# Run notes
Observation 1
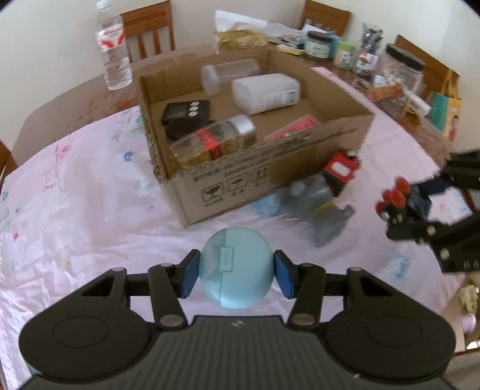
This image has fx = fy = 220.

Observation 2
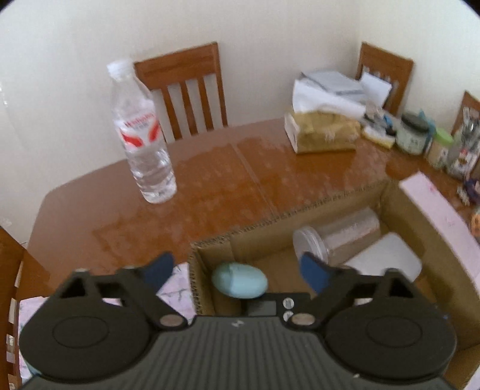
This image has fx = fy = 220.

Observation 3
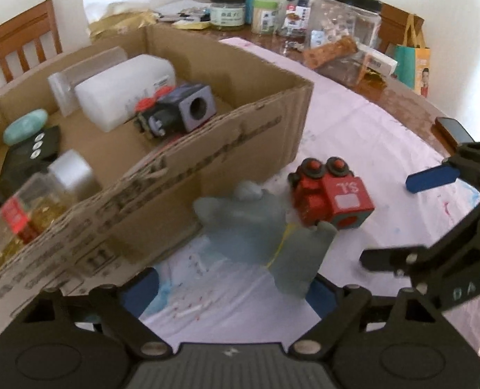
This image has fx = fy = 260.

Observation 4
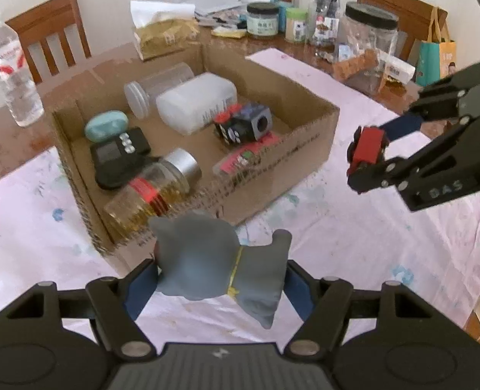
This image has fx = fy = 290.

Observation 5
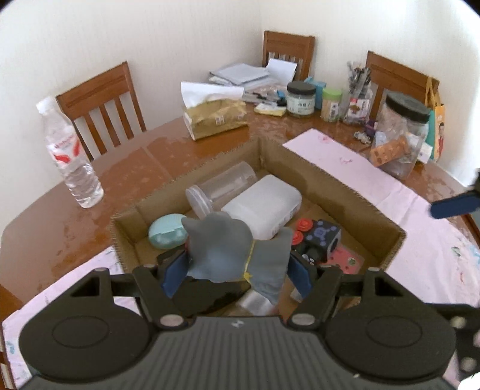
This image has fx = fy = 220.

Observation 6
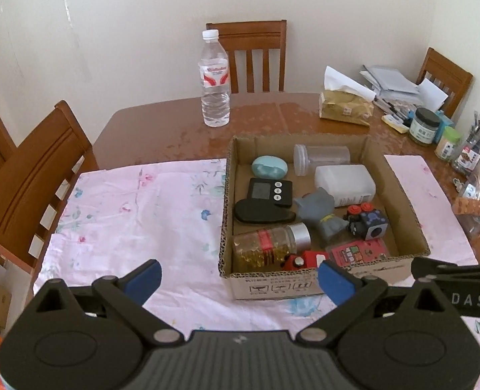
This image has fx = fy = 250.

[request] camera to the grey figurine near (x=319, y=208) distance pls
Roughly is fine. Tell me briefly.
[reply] 12 inches from the camera.
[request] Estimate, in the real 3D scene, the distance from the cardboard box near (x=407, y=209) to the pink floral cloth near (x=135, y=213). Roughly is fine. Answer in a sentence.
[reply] They're about 16 inches apart.
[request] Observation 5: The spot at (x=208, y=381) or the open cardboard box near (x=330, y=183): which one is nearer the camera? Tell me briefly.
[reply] The spot at (x=208, y=381), it seems.
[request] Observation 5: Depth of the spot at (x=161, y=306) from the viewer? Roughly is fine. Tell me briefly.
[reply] 3 inches.
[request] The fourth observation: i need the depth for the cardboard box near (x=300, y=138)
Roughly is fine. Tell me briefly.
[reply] About 10 inches.
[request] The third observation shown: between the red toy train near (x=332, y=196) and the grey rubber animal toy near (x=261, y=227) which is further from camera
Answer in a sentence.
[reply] The red toy train is more distant.
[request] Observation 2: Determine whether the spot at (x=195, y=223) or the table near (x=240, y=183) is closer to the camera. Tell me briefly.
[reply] The spot at (x=195, y=223), I think.
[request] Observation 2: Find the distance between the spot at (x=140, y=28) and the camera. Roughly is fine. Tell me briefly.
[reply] About 27 inches.
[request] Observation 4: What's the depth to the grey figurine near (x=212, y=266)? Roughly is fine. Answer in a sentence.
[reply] It's roughly 5 inches from the lens.
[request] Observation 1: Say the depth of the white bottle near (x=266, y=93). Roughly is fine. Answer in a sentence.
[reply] The white bottle near (x=266, y=93) sits about 11 inches away.
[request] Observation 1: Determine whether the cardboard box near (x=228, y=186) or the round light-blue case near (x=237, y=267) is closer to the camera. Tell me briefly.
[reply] Should be the round light-blue case.
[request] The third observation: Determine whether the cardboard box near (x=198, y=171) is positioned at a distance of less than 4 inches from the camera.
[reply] No.
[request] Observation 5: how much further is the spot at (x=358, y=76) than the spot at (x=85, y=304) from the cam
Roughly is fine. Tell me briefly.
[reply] Around 13 inches, I think.
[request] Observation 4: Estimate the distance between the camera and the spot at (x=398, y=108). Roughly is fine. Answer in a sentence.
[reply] It's 16 inches away.
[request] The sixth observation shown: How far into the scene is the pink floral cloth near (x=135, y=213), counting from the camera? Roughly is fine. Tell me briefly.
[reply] 15 inches.
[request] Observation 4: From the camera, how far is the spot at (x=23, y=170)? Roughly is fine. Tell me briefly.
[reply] About 13 inches.
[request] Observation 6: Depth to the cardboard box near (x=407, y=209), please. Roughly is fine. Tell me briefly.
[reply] Looks like 11 inches.
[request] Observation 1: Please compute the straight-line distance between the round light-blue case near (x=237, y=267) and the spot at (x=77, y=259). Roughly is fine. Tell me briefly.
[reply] Best guess: 7 inches.
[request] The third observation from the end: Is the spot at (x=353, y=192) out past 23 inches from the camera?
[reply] No.
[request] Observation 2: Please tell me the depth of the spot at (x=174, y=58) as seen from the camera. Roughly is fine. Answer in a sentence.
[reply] It's 31 inches away.
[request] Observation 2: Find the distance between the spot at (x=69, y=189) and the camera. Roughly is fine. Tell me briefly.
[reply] Roughly 16 inches.
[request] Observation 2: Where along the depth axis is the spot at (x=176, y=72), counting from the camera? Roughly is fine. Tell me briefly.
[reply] 33 inches or so.
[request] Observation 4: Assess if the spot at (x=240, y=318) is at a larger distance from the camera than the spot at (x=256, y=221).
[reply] No.
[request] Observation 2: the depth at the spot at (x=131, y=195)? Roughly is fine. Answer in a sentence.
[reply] The spot at (x=131, y=195) sits about 14 inches away.
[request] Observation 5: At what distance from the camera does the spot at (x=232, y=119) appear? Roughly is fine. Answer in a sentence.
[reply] It's about 18 inches away.
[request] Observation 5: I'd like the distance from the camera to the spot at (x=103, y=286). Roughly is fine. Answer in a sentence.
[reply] The camera is 3 inches from the spot at (x=103, y=286).
